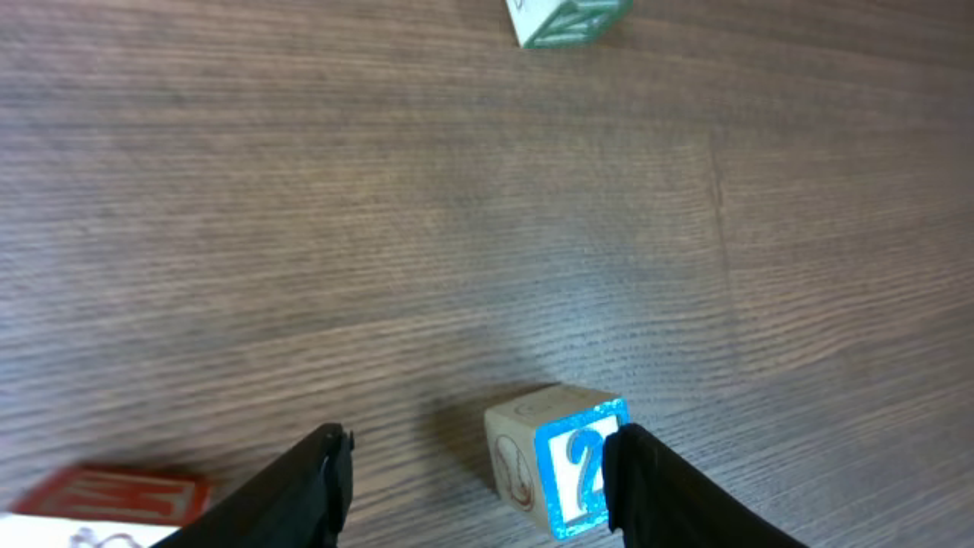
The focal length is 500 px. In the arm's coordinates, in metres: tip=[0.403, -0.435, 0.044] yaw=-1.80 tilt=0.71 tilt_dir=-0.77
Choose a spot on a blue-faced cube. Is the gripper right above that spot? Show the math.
Blue-faced cube: at (550, 428)
Where the gripper would land: (414, 416)
Offset right in the image ≈ 0.027 m
Offset up in the image ≈ 0.000 m
Image right, in the arm's axes = (cos(yaw), sin(yaw)) = (cos(-1.80), sin(-1.80)) = (-0.227, -0.974)
Image up, in the arm's axes = (-sin(yaw), cos(yaw)) = (0.974, -0.227)
Move = offset right × image right + offset up × image up = 0.027 × (-0.227, -0.974) + 0.000 × (0.974, -0.227) = (-0.006, -0.026) m
Target = tip + move = (0.403, -0.435) + (-0.006, -0.026) = (0.397, -0.461) m
Length of the move = √((-0.006)² + (-0.026)²) = 0.027 m
Lined up (within 0.02 m)? 0.027 ≥ 0.02, so no
